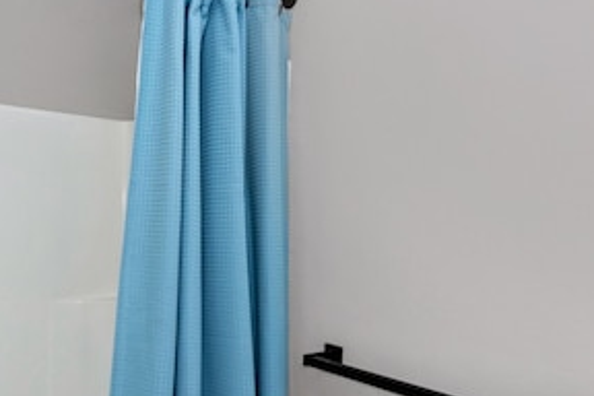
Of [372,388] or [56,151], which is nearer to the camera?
[372,388]

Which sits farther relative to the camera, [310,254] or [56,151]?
[56,151]

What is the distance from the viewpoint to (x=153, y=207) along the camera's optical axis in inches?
40.1

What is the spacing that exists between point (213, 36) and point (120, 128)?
2.58 ft

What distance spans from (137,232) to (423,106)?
0.57 meters

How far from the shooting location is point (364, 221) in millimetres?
1106

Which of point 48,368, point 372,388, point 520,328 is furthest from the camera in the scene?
point 48,368

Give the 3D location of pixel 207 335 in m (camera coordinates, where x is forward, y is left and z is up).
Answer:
(1.09, 0.19, -0.28)

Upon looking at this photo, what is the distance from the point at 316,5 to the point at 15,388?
1.32 metres

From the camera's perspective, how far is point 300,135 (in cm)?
125

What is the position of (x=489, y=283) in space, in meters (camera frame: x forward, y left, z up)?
(0.91, -0.30, -0.13)

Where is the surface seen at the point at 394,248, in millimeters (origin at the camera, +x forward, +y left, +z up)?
(1050, -173, -94)

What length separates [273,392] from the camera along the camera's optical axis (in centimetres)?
113

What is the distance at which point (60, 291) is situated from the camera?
1606mm

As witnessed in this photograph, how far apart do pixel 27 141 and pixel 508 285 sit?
1.35 metres

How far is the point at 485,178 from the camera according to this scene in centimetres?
92

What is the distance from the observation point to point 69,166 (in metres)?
1.65

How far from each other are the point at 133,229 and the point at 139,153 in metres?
0.15

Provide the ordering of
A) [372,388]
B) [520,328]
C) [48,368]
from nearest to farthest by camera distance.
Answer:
1. [520,328]
2. [372,388]
3. [48,368]

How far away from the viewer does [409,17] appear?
1046 mm

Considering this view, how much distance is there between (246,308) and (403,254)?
12.3 inches

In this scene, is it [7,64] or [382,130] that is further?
[7,64]

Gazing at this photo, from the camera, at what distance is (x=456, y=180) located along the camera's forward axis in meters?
0.96
